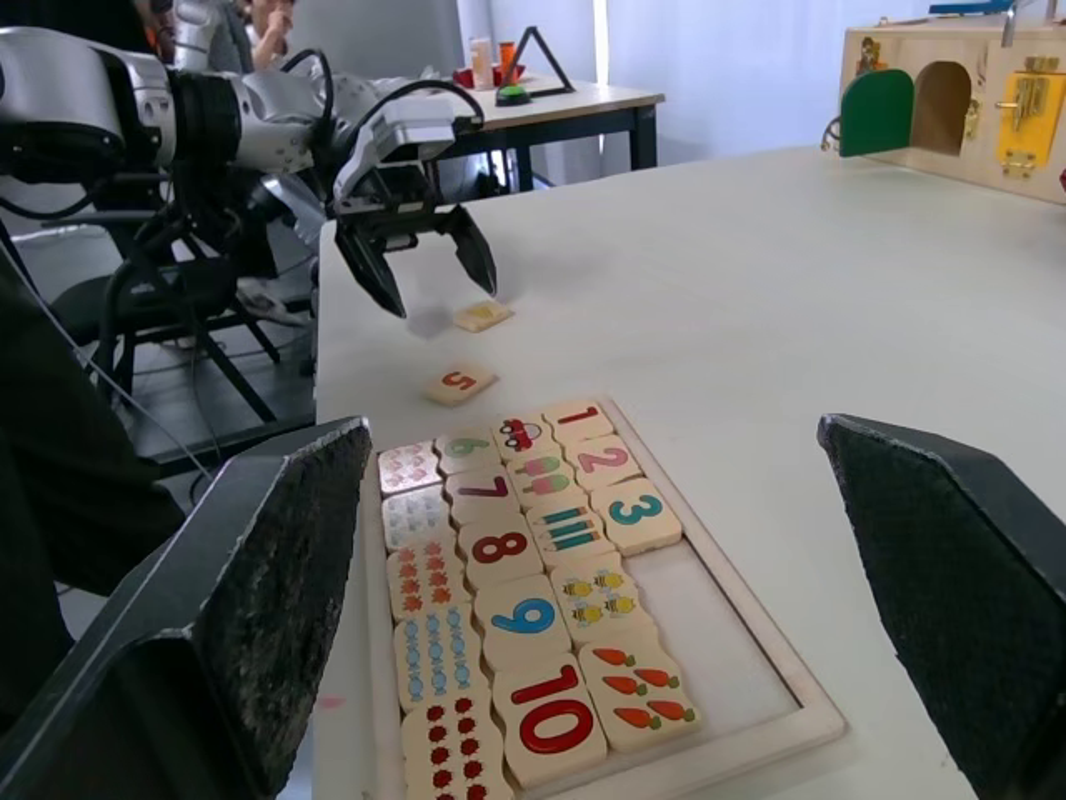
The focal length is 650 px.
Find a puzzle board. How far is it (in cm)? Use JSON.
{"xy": [642, 675], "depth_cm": 19.7}
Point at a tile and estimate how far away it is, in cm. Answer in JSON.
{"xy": [642, 524], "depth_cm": 25.1}
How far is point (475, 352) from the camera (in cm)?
41.6
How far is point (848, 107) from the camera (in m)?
0.64
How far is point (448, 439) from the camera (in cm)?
32.3
